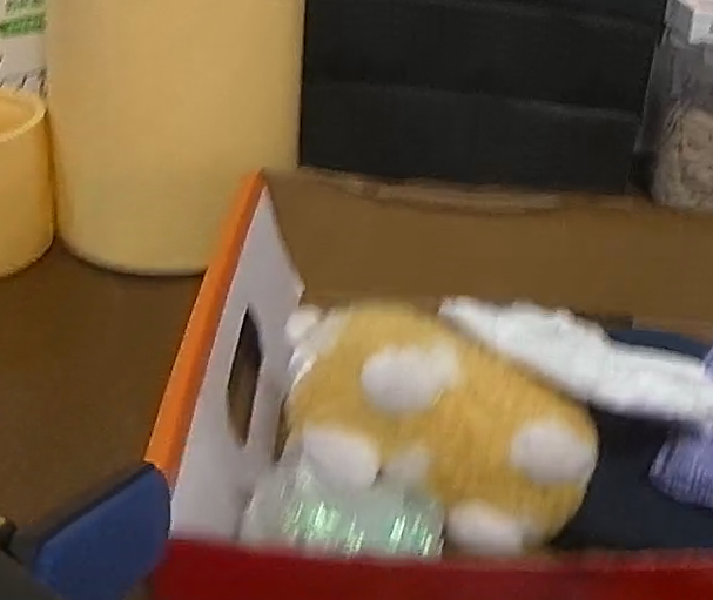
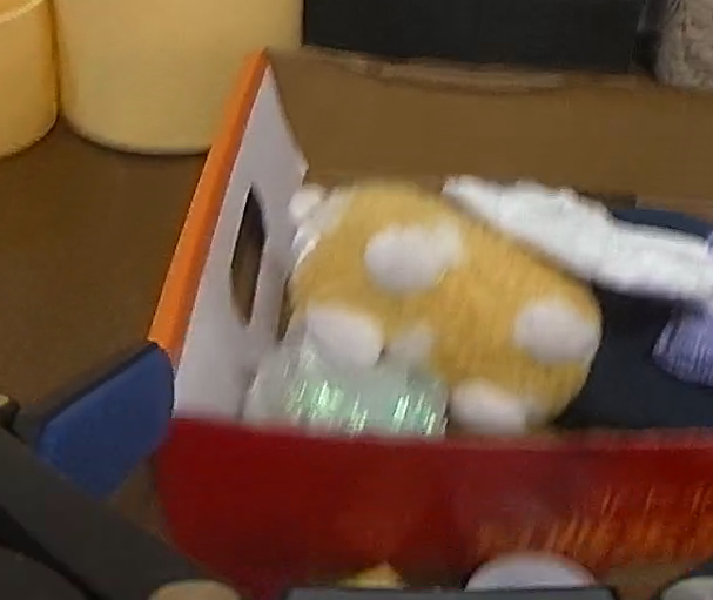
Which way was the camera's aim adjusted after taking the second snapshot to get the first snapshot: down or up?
up

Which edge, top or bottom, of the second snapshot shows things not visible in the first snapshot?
bottom

